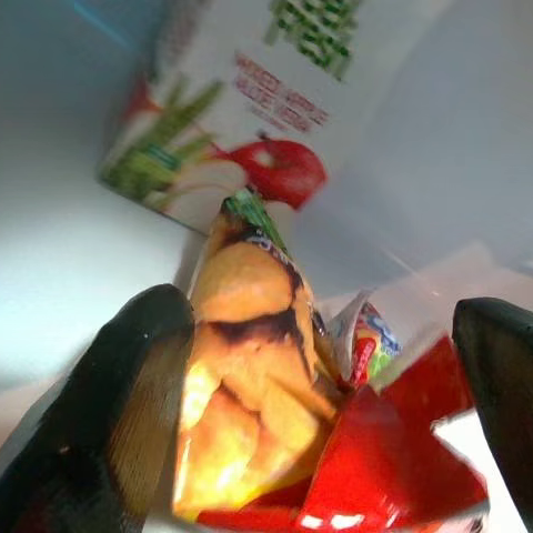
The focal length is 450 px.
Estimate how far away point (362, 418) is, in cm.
10.2
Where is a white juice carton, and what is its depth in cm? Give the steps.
Location: (261, 93)
Endpoints: (161, 38), (358, 131)
Size in the image = √((358 − 161)² + (131 − 38)²) = 218 px
Real size ≈ 7.1 cm
Depth = focal length × real size / size in the image = 450 × 7.1 / 218 = 14.7 cm
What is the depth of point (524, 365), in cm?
7.3
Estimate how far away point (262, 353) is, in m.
0.102
